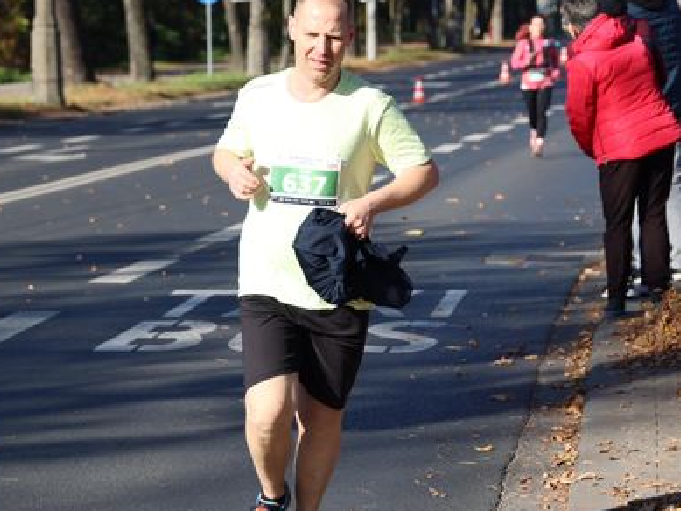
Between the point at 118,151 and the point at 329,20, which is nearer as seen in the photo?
the point at 329,20

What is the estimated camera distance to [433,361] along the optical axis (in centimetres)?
1087

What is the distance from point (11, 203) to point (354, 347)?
1464 cm

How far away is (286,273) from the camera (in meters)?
6.33

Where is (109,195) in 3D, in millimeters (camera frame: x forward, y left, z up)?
(21633, 2281, 597)

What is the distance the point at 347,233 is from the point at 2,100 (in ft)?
123

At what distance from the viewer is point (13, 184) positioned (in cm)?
2321

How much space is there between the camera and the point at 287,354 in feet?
21.0

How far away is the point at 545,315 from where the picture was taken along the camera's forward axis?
1266 centimetres

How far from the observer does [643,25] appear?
12185 millimetres

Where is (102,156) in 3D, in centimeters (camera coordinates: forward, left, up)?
(2779, 302, 125)

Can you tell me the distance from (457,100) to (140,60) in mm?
10877

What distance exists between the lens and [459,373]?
1053 cm

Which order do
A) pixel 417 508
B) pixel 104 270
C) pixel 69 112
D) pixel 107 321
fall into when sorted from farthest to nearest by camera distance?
pixel 69 112 → pixel 104 270 → pixel 107 321 → pixel 417 508

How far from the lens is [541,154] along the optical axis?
27.3 metres

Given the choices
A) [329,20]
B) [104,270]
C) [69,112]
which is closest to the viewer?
[329,20]

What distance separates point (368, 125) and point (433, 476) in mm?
2178

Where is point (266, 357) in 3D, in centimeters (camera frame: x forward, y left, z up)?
(637, 21, -30)

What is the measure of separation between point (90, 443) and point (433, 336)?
11.1 feet

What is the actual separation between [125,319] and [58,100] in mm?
29139

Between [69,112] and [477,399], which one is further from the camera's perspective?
[69,112]

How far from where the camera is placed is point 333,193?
631 cm

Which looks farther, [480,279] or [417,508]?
[480,279]
